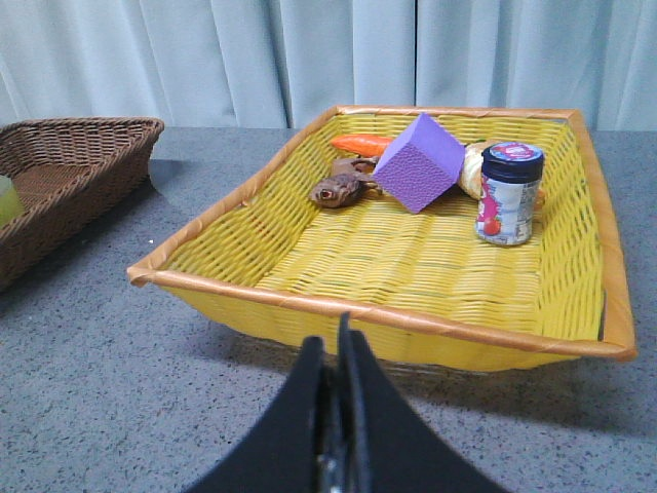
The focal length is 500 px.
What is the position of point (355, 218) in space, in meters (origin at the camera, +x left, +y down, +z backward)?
(-0.031, -0.017, -0.509)

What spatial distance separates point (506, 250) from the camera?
1.441ft

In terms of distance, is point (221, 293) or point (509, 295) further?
point (509, 295)

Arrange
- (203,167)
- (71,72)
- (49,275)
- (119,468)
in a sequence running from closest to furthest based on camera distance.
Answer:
1. (119,468)
2. (49,275)
3. (203,167)
4. (71,72)

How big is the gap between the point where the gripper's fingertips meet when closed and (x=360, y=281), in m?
0.29

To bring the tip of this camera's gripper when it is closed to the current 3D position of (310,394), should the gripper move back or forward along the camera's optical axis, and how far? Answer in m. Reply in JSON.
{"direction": "back", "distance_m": 0.031}

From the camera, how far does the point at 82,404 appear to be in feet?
1.11

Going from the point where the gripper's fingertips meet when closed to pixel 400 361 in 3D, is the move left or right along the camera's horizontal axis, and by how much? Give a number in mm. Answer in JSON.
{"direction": "right", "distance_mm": 45}

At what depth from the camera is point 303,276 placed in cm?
42.2

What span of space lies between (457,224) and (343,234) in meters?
0.11

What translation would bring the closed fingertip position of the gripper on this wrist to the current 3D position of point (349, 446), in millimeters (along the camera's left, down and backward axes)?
(-1, 4, 31)

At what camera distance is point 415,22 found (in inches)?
25.99

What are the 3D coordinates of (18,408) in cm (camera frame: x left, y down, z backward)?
(20.4, 11.5, -33.9)

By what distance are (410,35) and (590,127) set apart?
27.5 centimetres

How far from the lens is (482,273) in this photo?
409 mm

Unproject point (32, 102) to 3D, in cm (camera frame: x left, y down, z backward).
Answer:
(50.8, -22.9, -88.4)

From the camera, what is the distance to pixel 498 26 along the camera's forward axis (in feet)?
2.12

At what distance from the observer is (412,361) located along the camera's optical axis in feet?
1.03

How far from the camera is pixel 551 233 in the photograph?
16.79 inches

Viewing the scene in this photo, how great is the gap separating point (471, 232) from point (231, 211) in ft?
0.72

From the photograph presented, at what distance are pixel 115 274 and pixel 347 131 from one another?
0.31m

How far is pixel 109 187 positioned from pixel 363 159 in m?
0.28

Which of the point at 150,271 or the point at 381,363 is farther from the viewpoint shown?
the point at 381,363

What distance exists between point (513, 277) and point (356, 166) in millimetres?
214

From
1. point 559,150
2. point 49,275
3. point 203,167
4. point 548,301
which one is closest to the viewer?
point 548,301

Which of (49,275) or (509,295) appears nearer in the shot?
(509,295)

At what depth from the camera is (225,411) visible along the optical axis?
12.74 inches
